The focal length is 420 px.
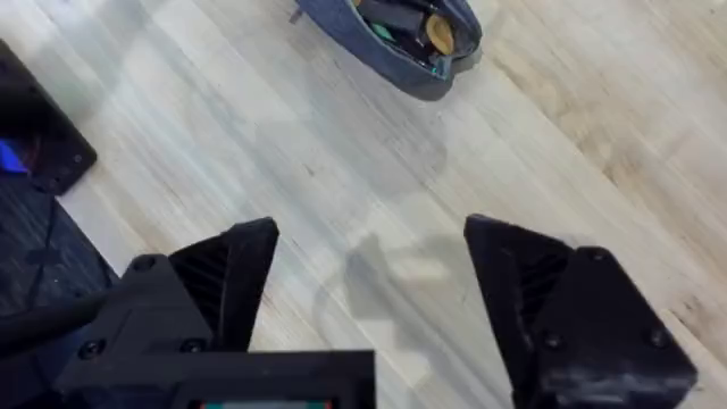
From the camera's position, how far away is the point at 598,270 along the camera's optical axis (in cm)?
13.0

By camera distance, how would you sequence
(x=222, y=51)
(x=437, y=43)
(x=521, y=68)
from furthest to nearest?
(x=222, y=51) > (x=521, y=68) > (x=437, y=43)

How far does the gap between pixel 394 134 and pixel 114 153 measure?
0.315 m

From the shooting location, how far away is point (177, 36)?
46.0 cm

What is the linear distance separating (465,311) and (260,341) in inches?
8.48

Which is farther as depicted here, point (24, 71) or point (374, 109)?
point (24, 71)

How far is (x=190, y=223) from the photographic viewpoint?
452 mm

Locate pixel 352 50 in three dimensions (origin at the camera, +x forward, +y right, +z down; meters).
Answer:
(0.427, -0.016, -0.152)

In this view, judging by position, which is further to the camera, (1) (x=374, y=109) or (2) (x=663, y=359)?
(1) (x=374, y=109)

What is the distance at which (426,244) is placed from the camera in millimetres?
420

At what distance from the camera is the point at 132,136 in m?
0.463

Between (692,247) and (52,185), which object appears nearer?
(692,247)

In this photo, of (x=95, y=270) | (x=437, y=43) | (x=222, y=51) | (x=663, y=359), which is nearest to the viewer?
(x=663, y=359)

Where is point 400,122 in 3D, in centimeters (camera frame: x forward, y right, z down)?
(42.7, 3.3, -7.9)

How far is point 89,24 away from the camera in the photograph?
0.474 metres

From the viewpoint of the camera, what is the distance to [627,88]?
0.400 metres

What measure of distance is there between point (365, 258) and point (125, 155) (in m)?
0.292

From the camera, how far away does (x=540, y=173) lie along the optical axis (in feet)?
1.340

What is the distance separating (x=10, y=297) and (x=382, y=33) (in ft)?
5.618

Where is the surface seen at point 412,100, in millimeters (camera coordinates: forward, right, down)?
(426, 46, -101)

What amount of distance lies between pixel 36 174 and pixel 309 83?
0.323 metres

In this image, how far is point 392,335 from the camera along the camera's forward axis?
0.422 m

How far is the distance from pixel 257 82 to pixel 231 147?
7.5cm
